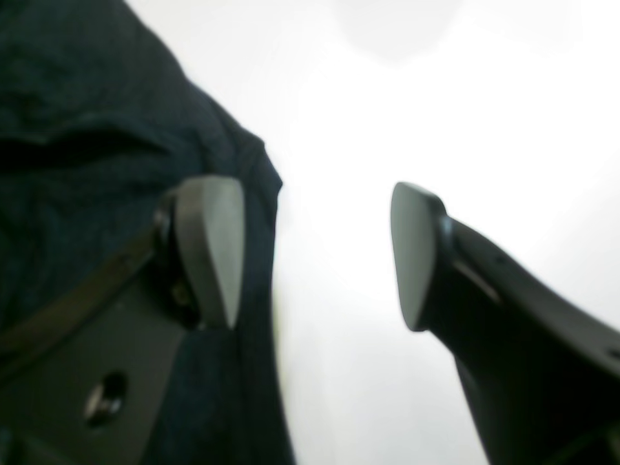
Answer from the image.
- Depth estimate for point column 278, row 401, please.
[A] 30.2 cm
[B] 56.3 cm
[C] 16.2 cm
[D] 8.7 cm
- [C]
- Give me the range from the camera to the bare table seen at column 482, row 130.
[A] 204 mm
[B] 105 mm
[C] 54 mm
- [A]
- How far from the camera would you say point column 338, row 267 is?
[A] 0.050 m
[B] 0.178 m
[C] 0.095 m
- [B]
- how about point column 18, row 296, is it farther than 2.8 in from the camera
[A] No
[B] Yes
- [B]
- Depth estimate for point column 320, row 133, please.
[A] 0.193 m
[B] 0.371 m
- [A]
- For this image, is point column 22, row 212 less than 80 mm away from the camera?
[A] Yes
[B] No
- [B]
